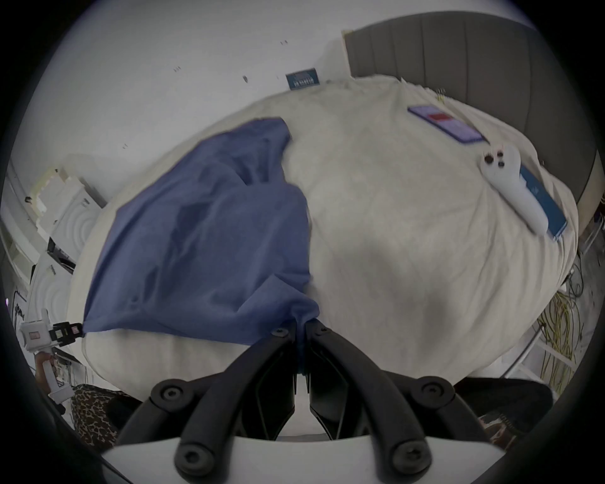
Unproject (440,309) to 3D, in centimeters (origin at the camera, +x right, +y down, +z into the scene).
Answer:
(9.8, 4.8, 9.8)

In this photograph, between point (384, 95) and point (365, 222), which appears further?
point (384, 95)

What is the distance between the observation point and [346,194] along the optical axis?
0.178 m

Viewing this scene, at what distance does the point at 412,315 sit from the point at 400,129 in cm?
28.5

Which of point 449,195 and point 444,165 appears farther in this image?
point 444,165

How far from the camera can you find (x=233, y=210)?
19.5 centimetres

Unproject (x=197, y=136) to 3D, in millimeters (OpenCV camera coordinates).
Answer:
(-507, -506, 662)

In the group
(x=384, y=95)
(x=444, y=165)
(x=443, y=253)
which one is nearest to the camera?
(x=443, y=253)

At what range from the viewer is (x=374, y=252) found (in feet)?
0.446

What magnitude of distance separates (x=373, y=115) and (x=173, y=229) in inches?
15.56

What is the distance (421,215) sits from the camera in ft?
0.464

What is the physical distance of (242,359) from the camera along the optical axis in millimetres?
62

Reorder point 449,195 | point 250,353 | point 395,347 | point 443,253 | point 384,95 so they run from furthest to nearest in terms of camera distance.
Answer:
point 384,95, point 449,195, point 443,253, point 395,347, point 250,353

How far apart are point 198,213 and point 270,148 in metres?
0.145

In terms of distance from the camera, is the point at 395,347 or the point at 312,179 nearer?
the point at 395,347

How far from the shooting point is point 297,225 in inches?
6.49

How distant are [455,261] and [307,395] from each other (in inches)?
5.97

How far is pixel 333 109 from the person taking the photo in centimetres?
33.2

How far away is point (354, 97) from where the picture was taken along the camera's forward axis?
367 millimetres

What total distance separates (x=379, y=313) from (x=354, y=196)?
11.5cm

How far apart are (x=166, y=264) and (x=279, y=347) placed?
0.191m

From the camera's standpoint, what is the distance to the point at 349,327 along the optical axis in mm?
112

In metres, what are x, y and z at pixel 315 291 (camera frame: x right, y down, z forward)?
(0.009, 0.038, 0.133)
